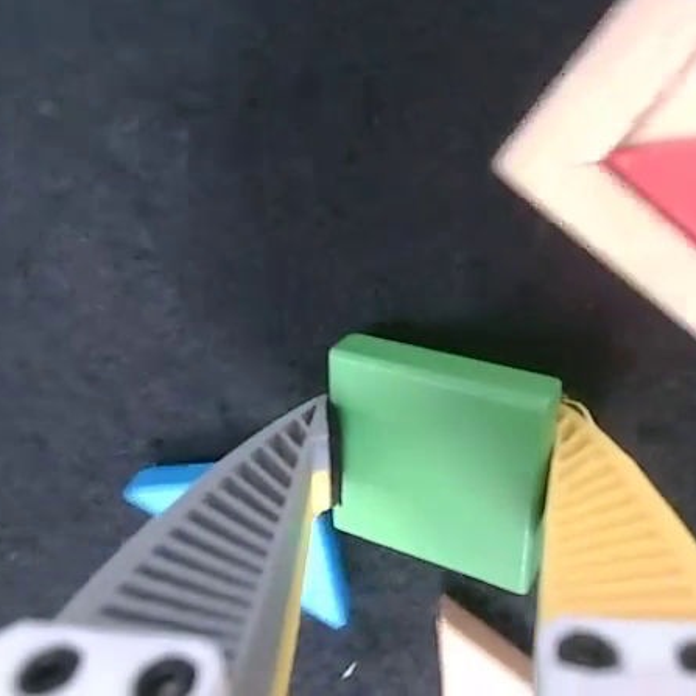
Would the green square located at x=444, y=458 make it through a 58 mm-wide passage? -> Yes.
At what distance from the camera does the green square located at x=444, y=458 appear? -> Estimated at 10.9 cm.
